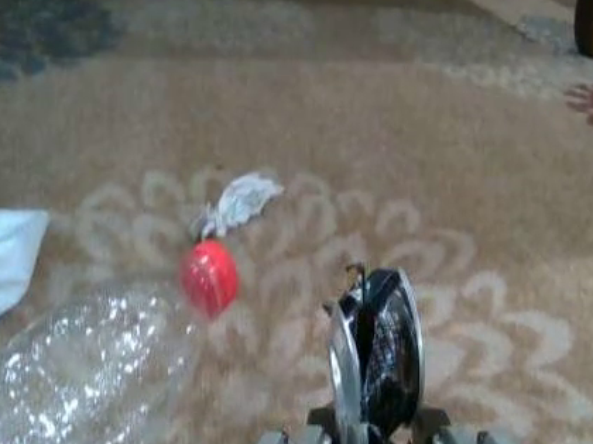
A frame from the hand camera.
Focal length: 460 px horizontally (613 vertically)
how far away is the surface at <566, 355> from the surface at <326, 26>
Measure in mm. Number only. -> 613
Camera distance of the surface at <425, 230> in mm? Number only. -> 374
How much extra distance from the camera does the surface at <383, 245> have compared with the surface at <566, 355> in mm? Number only. -> 78
How far does the camera sit from the surface at <247, 85> in mm? Number only. -> 576
please estimate depth for the surface at <455, 250>
Measure in mm. Number only. -> 356
